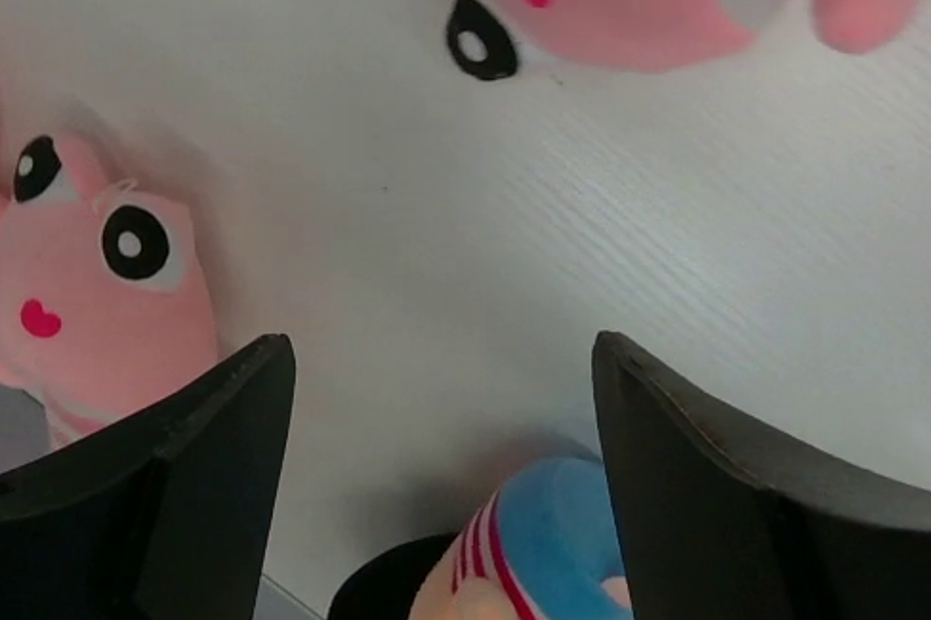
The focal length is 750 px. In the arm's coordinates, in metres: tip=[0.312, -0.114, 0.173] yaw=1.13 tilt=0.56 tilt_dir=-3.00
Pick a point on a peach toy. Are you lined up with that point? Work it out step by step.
Peach toy: pixel (550, 571)
Where the gripper would land: (576, 151)
Error right in the picture ≈ 0.011 m (as if seen from straight overhead; perspective puts the point's pixel left of the landing spot)
Error up in the picture ≈ -0.145 m
Picture right, in the arm's axes = (cos(yaw), sin(yaw)) = (cos(1.13), sin(1.13)) = (0.427, 0.904)
Picture up, in the arm's axes = (-sin(yaw), cos(yaw)) = (-0.904, 0.427)
Move = error right × picture right + error up × picture up = 0.011 × (0.427, 0.904) + (-0.145) × (-0.904, 0.427) = (0.136, -0.052) m
Goal = tip + move = (0.312, -0.114) + (0.136, -0.052) = (0.448, -0.166) m
Distance to move = √(0.136² + (-0.052)²) = 0.146 m
Lined up (within 0.02 m)? 0.146 ≥ 0.02, so no
